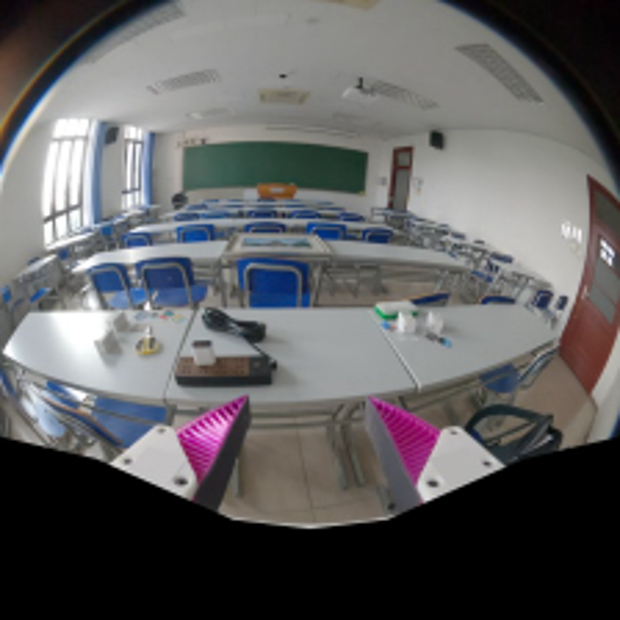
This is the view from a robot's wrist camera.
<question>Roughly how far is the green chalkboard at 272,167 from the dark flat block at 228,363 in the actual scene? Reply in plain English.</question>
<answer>Best guess: 6.84 meters.</answer>
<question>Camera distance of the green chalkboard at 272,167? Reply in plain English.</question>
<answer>Somewhere near 5.92 meters.</answer>
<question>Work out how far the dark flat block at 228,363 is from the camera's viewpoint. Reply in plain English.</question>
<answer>Approximately 0.52 meters.</answer>
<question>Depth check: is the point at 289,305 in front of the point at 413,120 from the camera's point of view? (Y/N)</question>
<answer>Y.</answer>
